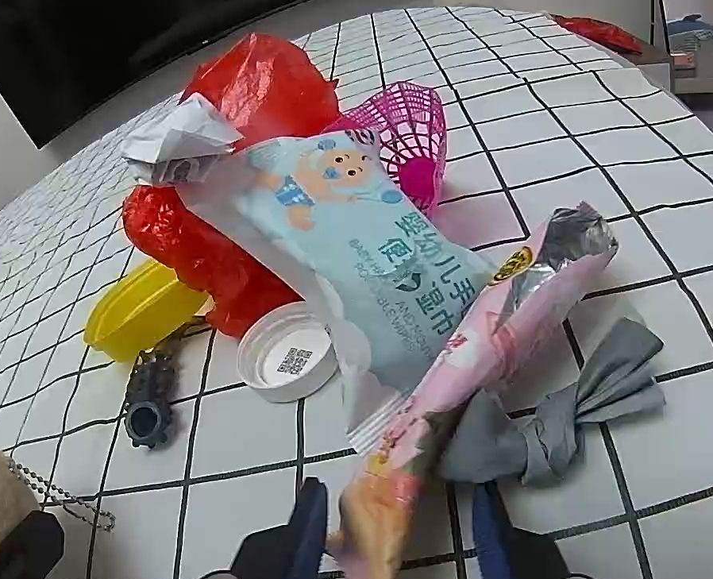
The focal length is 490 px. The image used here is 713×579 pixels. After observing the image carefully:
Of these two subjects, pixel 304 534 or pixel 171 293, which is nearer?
pixel 304 534

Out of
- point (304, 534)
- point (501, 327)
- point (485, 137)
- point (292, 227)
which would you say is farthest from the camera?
point (485, 137)

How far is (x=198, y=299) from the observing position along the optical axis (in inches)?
8.24

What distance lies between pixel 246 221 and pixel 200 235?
0.090 ft

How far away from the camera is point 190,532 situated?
5.67 inches

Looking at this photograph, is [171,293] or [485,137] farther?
[485,137]

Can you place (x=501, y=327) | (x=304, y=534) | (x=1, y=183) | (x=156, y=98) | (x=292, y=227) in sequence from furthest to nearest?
(x=1, y=183) > (x=156, y=98) > (x=292, y=227) > (x=501, y=327) > (x=304, y=534)

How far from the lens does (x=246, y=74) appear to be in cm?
17.2

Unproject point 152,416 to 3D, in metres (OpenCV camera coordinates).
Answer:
(-0.080, 0.046, 0.174)

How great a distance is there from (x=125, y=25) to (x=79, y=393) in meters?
1.41

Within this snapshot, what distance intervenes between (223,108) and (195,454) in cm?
12.9

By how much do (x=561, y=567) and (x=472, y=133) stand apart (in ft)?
0.79

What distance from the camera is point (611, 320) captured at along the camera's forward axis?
14.6 cm

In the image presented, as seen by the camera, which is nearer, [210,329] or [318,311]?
[318,311]

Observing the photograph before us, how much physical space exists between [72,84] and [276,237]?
63.21 inches

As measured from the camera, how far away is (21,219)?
2.005ft

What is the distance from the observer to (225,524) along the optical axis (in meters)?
0.14

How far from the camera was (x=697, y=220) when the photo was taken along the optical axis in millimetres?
163

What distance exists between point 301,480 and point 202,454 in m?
0.04

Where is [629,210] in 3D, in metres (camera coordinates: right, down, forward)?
(0.112, -0.038, 0.180)

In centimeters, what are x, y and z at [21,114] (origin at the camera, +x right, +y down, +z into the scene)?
(-114.5, -65.9, 131.3)

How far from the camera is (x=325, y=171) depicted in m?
0.15

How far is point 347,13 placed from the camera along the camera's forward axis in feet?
4.21
